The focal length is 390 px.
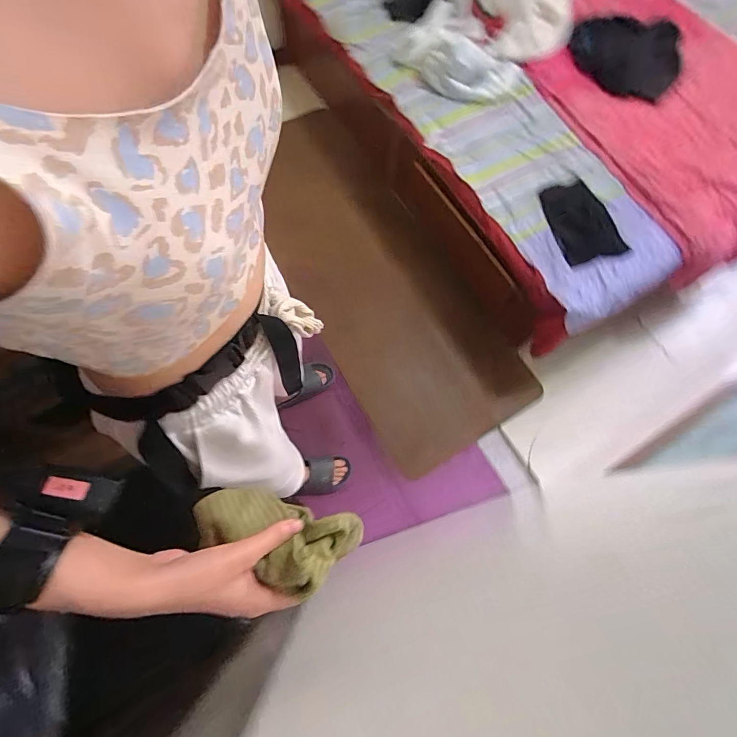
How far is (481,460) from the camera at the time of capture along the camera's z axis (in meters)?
1.446

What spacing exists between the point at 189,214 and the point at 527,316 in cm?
127.1

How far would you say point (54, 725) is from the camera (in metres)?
0.696

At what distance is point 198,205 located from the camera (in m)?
0.212

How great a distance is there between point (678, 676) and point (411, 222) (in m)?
1.656

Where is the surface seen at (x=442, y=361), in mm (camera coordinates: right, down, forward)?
(317, -30, 1654)

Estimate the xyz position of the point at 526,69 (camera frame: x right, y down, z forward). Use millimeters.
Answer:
(536, -1014, 1308)

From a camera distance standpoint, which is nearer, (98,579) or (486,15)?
(98,579)

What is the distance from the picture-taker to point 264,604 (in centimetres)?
31.7

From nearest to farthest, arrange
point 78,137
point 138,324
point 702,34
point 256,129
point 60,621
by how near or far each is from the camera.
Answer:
1. point 78,137
2. point 138,324
3. point 256,129
4. point 60,621
5. point 702,34

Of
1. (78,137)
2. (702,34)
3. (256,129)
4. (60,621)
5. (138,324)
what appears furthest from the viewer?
(702,34)

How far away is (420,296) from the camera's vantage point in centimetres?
170.9

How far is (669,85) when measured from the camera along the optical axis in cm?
120.0

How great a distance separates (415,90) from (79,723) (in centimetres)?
185.3

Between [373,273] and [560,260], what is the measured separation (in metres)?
0.767

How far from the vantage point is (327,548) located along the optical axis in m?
0.345

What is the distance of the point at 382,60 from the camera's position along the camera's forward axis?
57.46 inches

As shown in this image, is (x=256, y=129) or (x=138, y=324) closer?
(x=138, y=324)

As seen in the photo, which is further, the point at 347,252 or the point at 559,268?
the point at 347,252

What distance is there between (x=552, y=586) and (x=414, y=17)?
6.414ft

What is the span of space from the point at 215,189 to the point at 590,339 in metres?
1.537

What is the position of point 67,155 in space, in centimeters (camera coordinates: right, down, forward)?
(-11.3, -8.0, 14.4)

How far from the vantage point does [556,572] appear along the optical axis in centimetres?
119.1
